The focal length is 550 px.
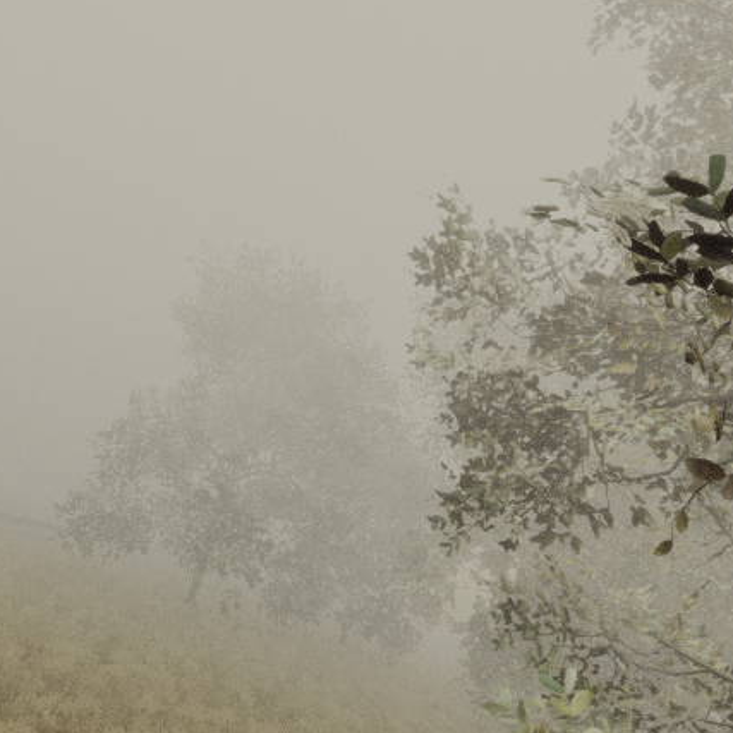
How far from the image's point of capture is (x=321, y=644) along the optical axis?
26.3 meters

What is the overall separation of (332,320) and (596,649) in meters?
22.6

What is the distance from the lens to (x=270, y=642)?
75.4 feet

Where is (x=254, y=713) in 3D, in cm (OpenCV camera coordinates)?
(-251, 764, 1259)

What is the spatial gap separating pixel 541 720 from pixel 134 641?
11842 mm

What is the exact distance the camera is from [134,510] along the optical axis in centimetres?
2423

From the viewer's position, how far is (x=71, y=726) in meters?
8.58

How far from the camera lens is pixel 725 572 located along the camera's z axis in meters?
16.1

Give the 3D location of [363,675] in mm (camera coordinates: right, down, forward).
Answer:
(-188, 11787, 21895)

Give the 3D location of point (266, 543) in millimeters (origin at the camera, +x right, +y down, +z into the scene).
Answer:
(-3767, 6529, 20842)

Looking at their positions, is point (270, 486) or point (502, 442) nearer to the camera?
point (502, 442)

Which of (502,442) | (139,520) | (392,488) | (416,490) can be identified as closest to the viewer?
(502,442)

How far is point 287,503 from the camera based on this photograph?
24.3 metres

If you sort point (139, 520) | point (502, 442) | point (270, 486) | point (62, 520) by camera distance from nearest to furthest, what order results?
point (502, 442) < point (139, 520) < point (270, 486) < point (62, 520)

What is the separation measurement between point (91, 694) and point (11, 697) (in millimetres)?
1667

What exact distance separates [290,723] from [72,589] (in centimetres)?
1027

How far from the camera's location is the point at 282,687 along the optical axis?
16209 millimetres

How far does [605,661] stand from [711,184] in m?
18.1

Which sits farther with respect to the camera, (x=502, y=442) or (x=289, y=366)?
(x=289, y=366)

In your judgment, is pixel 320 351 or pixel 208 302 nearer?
pixel 208 302

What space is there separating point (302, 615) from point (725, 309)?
2815cm

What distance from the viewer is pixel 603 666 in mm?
17392
